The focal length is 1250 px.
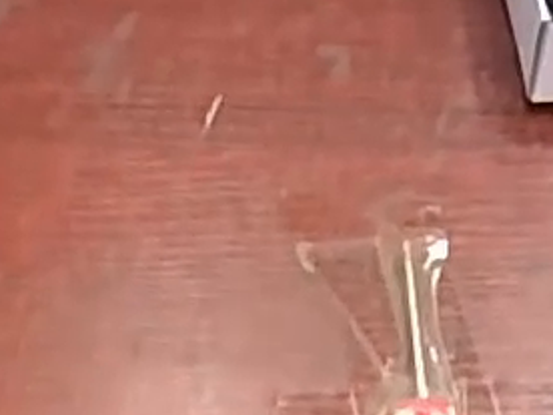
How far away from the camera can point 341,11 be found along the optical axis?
378 mm

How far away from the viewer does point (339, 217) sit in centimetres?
31.9

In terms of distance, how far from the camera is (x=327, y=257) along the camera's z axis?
0.310 m

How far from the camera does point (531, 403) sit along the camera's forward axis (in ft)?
0.924

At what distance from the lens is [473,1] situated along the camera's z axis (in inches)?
14.98

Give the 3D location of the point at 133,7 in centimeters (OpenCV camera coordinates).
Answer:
(-4.4, -6.2, 38.0)

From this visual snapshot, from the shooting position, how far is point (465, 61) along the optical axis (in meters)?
0.361

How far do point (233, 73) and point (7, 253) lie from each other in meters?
0.088

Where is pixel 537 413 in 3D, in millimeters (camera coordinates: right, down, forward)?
(57, 45, 280)

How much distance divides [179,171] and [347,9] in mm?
86

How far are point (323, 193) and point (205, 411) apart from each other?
7.2 centimetres

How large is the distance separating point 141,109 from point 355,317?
93 mm

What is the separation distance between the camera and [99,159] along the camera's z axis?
0.333 m

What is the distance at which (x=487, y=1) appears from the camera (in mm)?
380

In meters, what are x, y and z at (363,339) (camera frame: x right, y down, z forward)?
(0.020, 0.030, 0.293)

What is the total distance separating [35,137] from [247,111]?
5.9 centimetres

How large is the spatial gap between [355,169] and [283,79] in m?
0.041

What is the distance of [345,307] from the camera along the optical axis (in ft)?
0.981
